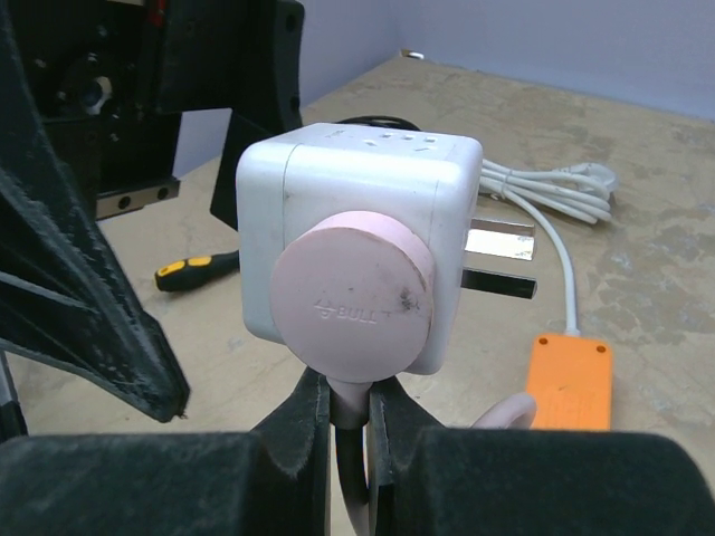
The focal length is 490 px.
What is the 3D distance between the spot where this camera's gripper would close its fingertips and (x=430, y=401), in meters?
0.22

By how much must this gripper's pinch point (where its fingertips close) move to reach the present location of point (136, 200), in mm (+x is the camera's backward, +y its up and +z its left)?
(-52, 56, 89)

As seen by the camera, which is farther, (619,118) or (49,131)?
(619,118)

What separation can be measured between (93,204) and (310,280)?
0.11 metres

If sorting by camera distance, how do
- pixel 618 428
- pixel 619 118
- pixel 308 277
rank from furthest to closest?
1. pixel 619 118
2. pixel 618 428
3. pixel 308 277

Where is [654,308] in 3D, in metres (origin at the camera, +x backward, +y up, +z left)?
(-0.366, -0.031, -0.226)

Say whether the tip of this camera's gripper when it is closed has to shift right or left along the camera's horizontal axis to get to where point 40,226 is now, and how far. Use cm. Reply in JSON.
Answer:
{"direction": "left", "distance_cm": 7.2}

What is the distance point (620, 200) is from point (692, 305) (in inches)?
5.31

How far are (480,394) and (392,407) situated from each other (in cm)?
26.9

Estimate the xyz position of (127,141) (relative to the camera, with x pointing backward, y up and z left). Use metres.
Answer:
(-0.186, 0.049, 0.088)

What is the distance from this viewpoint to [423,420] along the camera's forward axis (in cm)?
9.1

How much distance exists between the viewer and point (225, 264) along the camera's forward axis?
0.49 metres

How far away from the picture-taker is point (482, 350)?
0.37 meters

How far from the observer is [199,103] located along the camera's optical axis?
0.19m

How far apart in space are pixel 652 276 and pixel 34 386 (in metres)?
0.56

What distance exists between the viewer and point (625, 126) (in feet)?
1.78

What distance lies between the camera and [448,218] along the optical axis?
106 mm

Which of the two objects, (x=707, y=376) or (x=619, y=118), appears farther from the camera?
(x=619, y=118)

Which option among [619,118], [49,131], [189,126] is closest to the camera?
[49,131]

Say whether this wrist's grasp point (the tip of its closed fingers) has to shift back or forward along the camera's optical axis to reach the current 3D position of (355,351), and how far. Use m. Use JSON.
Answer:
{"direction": "back", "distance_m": 0.043}

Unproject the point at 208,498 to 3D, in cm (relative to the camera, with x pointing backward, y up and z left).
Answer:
(-3.1, -1.5, 1.0)

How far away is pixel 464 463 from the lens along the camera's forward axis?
33 mm

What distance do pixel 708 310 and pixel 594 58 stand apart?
39.8cm

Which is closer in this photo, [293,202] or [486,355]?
[293,202]

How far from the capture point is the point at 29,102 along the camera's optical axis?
112mm

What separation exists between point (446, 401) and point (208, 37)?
0.903ft

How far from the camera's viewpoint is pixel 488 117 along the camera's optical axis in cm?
62.3
